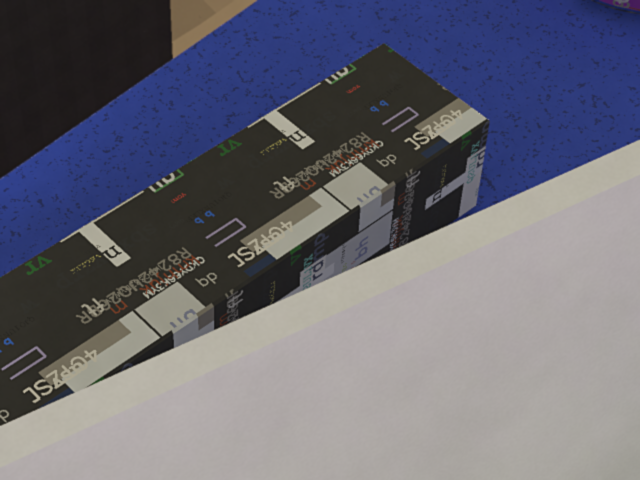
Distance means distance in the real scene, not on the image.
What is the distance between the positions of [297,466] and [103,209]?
22.7 cm

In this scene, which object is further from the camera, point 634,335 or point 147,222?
point 147,222

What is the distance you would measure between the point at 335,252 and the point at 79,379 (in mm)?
88

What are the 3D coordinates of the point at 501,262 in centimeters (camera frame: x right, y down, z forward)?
(3.1, 0.4, 27.0)

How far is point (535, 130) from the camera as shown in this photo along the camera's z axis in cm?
52.2

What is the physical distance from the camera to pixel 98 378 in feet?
1.321

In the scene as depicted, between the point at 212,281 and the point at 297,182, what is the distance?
0.142ft

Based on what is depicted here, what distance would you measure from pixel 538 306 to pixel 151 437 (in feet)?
0.262

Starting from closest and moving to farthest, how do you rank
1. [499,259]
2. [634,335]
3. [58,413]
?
1. [58,413]
2. [499,259]
3. [634,335]

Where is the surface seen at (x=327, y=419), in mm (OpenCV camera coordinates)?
(1, 31, 274)

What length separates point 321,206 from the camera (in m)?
0.444

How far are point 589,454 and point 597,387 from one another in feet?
0.093

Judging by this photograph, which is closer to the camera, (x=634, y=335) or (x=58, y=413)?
(x=58, y=413)

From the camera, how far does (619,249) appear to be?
29.0cm

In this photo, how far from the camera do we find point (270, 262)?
43.0 cm

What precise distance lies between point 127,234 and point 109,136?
0.086 meters

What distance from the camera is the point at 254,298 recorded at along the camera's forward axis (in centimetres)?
43.3

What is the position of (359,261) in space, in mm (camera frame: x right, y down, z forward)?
(12, 6, 465)

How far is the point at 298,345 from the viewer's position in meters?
0.253

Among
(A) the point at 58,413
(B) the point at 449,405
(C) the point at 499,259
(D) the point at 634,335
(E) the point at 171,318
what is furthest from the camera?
(E) the point at 171,318

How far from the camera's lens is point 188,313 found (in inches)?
16.43

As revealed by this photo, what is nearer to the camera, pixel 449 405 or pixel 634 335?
pixel 449 405

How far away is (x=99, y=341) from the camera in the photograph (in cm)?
41.0
